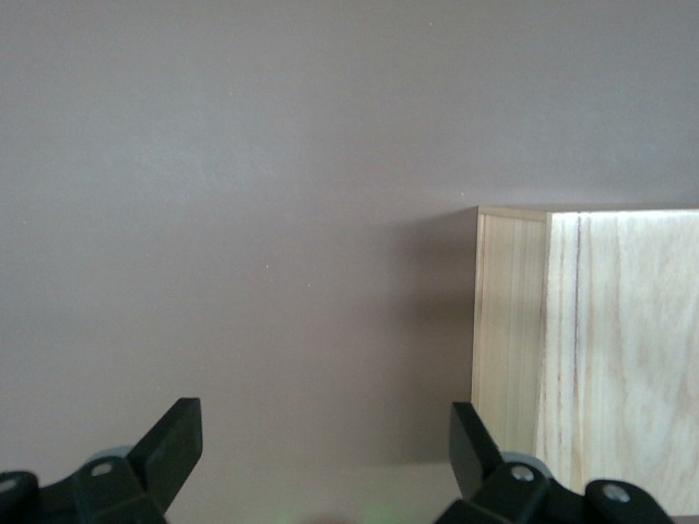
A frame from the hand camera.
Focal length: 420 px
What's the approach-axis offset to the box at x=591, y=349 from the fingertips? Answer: That'd be 26.8 centimetres.
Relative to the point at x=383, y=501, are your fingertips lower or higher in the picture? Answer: The fingertips are higher in the picture.
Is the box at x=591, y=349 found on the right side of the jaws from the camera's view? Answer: yes
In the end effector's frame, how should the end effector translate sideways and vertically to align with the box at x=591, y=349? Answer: Move the gripper 25.6 centimetres to the right and 4.7 centimetres down.
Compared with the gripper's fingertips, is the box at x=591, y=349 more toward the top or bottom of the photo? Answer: The box at x=591, y=349 is nearer the top of the photo than the gripper's fingertips.
